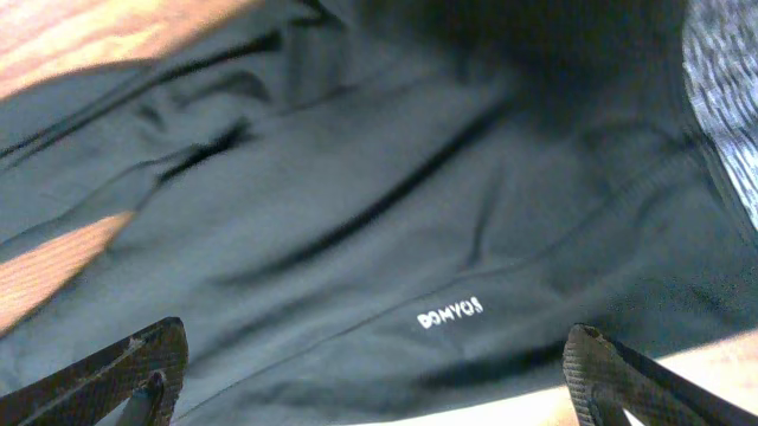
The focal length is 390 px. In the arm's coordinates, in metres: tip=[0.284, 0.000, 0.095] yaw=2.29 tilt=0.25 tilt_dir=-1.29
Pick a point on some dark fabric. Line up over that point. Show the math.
Dark fabric: pixel (396, 166)
Spot straight below the gripper: (425, 214)
Error right in the image ≈ -0.016 m
Error up in the image ≈ 0.024 m
Image right, in the arm's axes = (cos(yaw), sin(yaw)) = (cos(2.29), sin(2.29)) = (-0.659, 0.752)
Image up, in the arm's axes = (-sin(yaw), cos(yaw)) = (-0.752, -0.659)
Move = error right × image right + error up × image up = -0.016 × (-0.659, 0.752) + 0.024 × (-0.752, -0.659) = (-0.008, -0.028) m
New position = tip + move = (0.284, 0.000) + (-0.008, -0.028) = (0.276, -0.028) m
Length of the move = √((-0.008)² + (-0.028)²) = 0.029 m
Already lined up (within 0.02 m)? 0.029 ≥ 0.02, so no
